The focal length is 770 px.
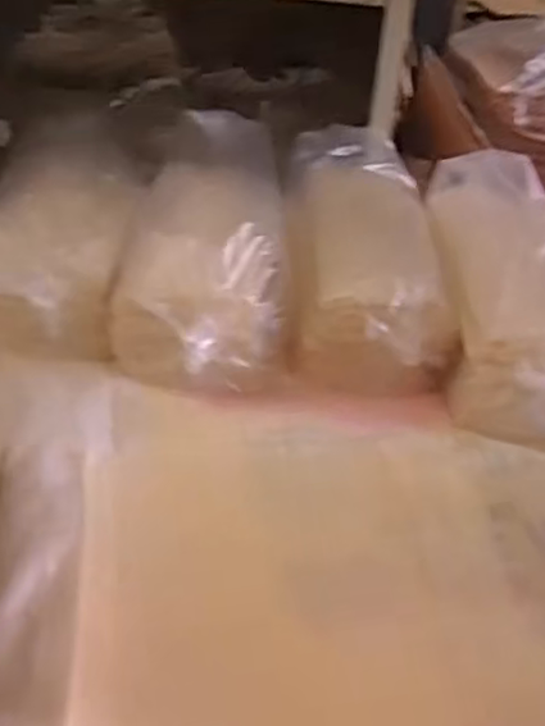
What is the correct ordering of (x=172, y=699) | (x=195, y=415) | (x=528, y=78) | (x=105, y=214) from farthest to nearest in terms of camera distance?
(x=528, y=78) > (x=105, y=214) > (x=195, y=415) > (x=172, y=699)

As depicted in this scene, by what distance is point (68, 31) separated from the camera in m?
1.788

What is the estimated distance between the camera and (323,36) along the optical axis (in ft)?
3.958

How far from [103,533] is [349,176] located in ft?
1.441

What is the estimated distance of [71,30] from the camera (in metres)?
1.793

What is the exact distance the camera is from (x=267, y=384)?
2.311ft

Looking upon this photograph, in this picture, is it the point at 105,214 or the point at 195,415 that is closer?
the point at 195,415

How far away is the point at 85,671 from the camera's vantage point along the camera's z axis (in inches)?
18.57

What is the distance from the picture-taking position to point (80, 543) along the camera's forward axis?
0.551 meters

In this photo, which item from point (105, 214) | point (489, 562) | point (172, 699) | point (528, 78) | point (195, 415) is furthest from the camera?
point (528, 78)

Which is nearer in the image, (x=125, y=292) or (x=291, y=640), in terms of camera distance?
(x=291, y=640)

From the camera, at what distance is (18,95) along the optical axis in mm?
1267

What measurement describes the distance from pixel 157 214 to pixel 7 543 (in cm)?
34.6

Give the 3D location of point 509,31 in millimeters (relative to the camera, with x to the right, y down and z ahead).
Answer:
(364, -504, 1240)

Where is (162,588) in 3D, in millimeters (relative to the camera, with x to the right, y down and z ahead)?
(-78, 160, 536)

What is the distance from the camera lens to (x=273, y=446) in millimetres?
653

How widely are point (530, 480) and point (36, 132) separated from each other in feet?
2.038

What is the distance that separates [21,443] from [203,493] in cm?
14.9

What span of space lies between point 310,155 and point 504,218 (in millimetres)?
223

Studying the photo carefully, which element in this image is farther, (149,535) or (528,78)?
(528,78)

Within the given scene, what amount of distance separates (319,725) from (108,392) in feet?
1.110

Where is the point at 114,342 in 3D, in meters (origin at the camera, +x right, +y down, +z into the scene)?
(-0.140, -0.016, 0.696)

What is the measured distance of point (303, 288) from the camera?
0.717 meters
